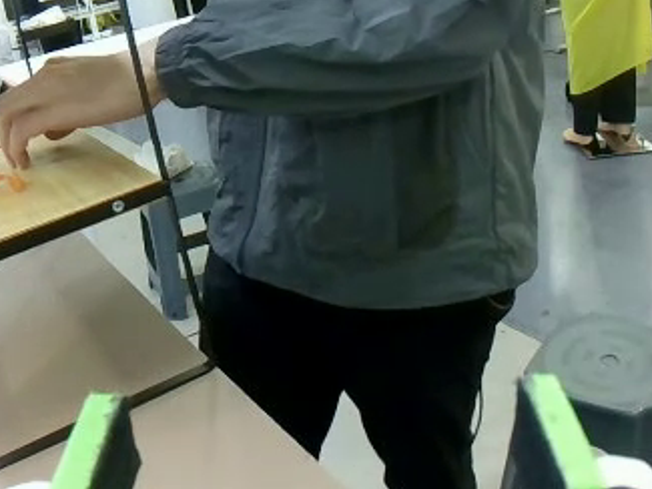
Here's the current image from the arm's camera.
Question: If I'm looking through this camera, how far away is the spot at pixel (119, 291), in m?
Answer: 0.69 m.

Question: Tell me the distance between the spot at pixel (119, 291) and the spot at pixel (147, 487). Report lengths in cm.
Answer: 29 cm.

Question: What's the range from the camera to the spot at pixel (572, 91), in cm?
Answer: 297 cm.

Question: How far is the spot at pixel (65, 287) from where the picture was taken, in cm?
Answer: 72 cm.

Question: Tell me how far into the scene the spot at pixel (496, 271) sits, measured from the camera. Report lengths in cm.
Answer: 64 cm.

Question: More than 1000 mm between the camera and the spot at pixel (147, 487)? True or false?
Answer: False.

